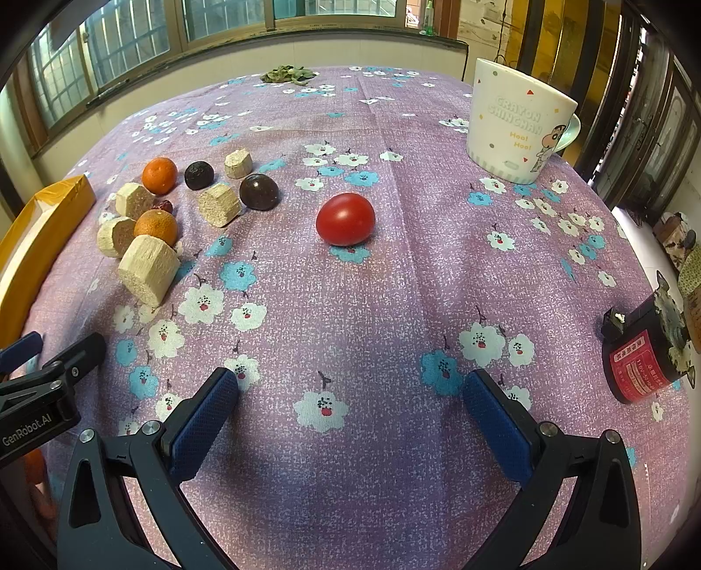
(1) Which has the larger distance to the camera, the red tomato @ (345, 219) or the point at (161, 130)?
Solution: The point at (161, 130) is the more distant one.
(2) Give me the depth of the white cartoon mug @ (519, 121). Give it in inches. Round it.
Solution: 6 inches.
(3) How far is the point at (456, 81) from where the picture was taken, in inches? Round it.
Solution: The depth is 17 inches.
